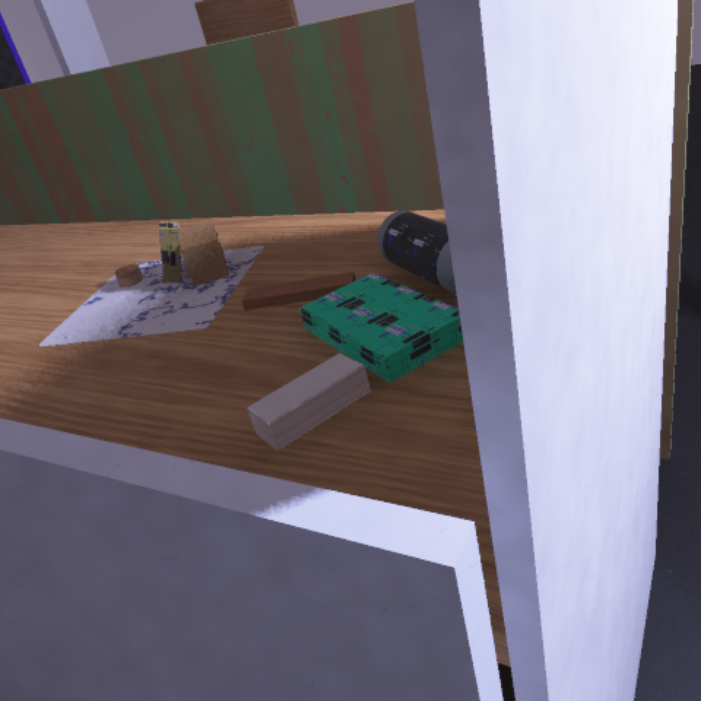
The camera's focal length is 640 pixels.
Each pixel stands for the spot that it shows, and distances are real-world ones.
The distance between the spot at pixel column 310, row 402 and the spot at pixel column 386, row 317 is 0.148 meters.
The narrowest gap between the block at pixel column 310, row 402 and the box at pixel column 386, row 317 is 0.021 meters.
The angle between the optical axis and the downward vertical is 60°.
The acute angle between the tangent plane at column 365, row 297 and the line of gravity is 90°.
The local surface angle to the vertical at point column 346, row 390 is 0°.
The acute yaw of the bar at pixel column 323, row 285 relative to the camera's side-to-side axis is 5°.
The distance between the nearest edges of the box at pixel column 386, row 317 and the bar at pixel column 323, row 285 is 0.027 meters.
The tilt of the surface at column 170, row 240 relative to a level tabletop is 90°.
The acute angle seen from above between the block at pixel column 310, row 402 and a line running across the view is 38°.
